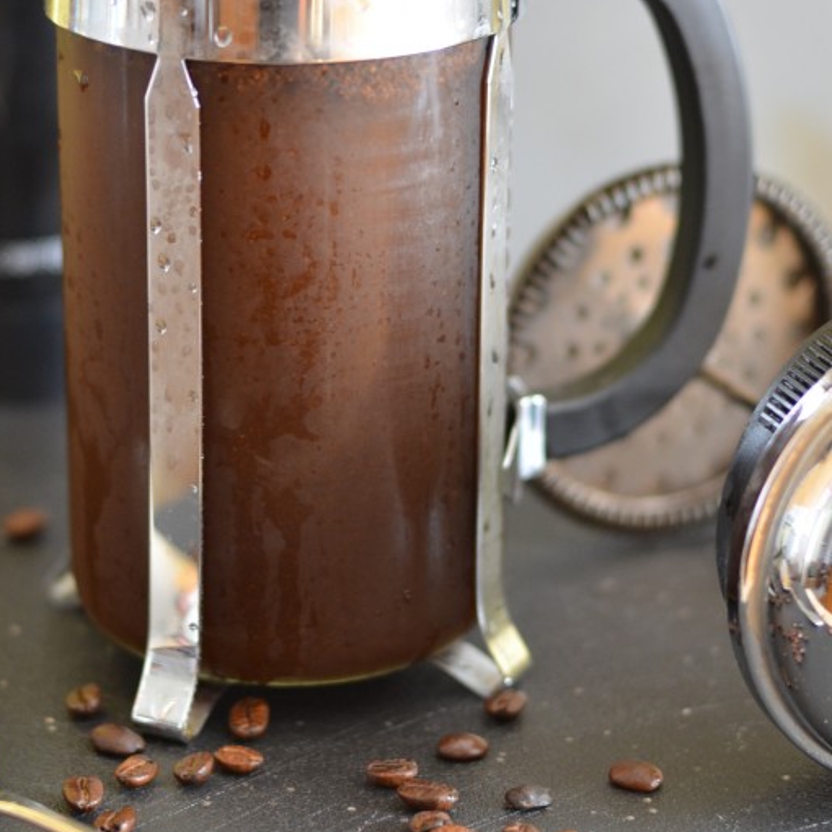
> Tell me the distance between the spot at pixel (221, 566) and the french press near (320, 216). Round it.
0.08 m.
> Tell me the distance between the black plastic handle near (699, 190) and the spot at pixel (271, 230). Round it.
0.11 m.
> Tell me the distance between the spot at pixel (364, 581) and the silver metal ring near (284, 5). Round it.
0.13 m.
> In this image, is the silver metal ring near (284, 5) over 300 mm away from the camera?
Yes.
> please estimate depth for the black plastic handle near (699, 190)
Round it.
0.67 m.
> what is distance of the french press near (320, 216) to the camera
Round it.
0.61 m.
